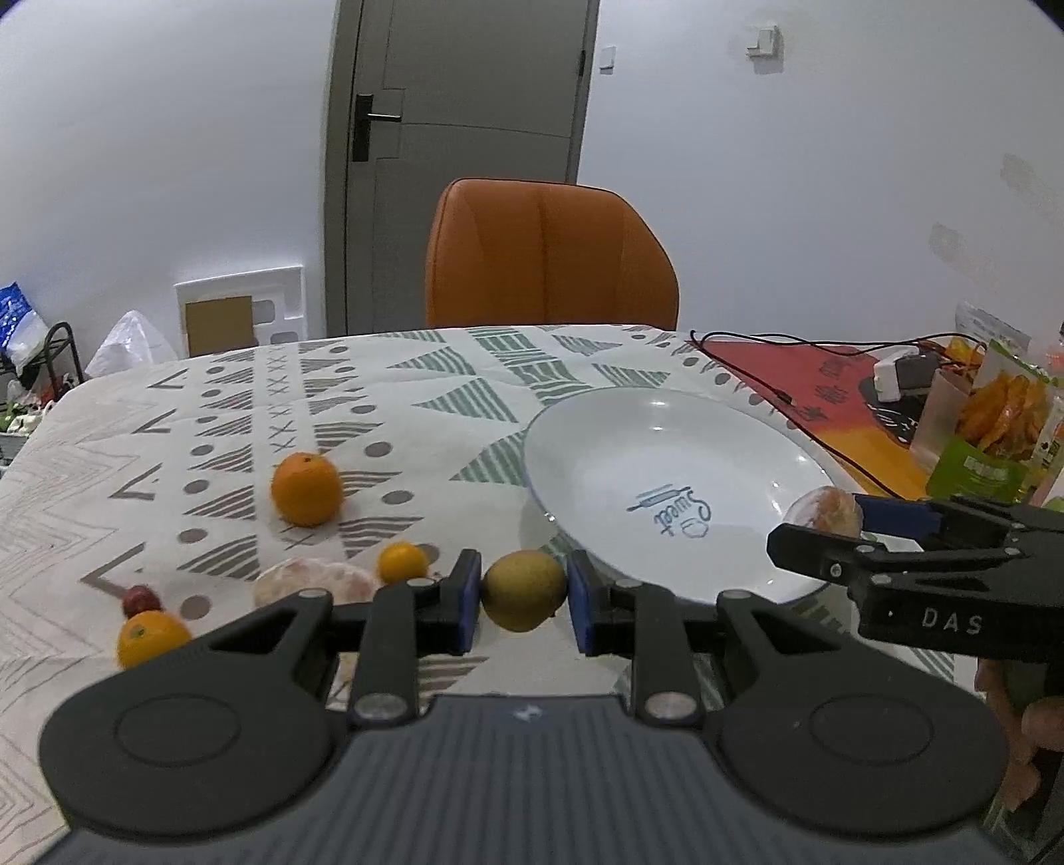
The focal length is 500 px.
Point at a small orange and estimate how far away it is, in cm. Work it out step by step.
Pixel: (400, 559)
Edges: (377, 566), (426, 555)
Size in the image = √((426 - 377)² + (566 - 555)²) = 50 px
Physical size ≈ 2.4 cm
Distance = focal length × physical size / size in the image = 500 × 2.4 / 50 = 24.0 cm
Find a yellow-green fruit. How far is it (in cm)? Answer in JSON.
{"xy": [523, 587], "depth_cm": 12.9}
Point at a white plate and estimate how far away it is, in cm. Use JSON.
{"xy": [673, 488], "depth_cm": 31.9}
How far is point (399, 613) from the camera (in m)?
0.087
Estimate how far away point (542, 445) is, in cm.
29.6
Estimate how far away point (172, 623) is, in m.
0.161
